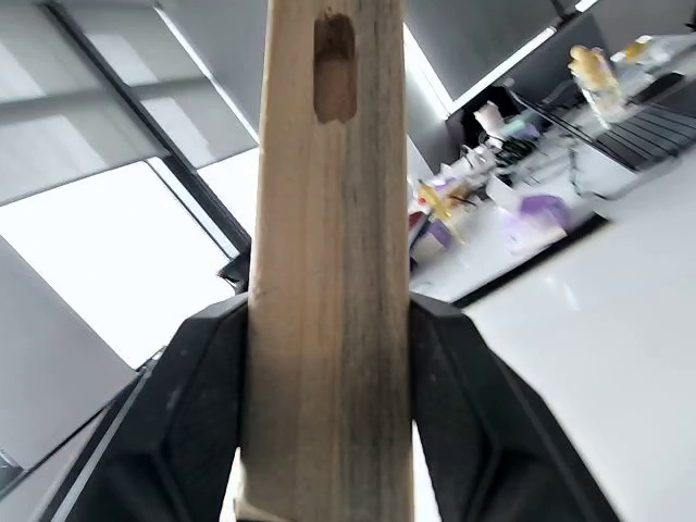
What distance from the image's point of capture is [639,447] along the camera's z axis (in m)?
0.246

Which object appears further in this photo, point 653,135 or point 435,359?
point 653,135

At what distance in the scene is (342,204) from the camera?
0.087m

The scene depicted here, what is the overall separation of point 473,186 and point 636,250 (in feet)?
2.409

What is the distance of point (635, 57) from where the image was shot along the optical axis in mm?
1002

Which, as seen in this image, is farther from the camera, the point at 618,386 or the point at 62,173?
the point at 62,173

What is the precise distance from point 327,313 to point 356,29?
0.082 m

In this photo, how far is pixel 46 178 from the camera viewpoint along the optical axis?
4.829 ft

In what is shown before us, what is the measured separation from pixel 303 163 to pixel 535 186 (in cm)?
85.6

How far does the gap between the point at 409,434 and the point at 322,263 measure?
0.047 meters

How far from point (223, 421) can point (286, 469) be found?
19 millimetres

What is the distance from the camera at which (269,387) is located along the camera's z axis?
0.080 metres

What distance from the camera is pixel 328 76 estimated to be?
97mm

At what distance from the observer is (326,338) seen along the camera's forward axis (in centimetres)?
8.1

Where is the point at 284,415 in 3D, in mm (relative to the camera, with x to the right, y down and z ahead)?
(-13, 32, 79)

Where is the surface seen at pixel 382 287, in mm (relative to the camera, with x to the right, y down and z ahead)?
(11, 2, 83)

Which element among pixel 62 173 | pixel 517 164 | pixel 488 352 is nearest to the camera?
pixel 488 352

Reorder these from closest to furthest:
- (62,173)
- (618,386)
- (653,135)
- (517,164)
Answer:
1. (618,386)
2. (653,135)
3. (517,164)
4. (62,173)

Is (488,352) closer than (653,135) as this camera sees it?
Yes

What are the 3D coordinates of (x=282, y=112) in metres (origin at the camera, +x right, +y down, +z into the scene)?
(-0.016, -0.048, 0.093)

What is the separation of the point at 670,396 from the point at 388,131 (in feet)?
1.082

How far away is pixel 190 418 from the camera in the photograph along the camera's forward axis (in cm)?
6.1

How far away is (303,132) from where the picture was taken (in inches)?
3.60
